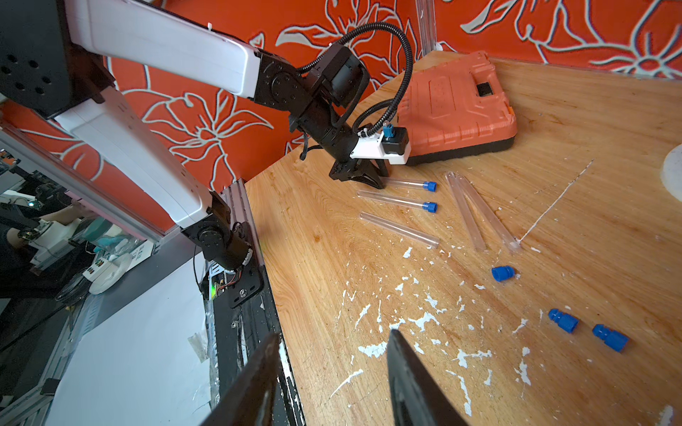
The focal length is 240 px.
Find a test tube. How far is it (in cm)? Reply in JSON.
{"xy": [417, 235], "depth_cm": 37.6}
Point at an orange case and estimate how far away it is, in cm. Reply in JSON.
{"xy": [458, 123], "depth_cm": 42.5}
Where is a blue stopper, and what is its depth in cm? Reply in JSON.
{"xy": [567, 321], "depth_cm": 24.4}
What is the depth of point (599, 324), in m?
0.238
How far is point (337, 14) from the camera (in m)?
0.646
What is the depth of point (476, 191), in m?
0.391
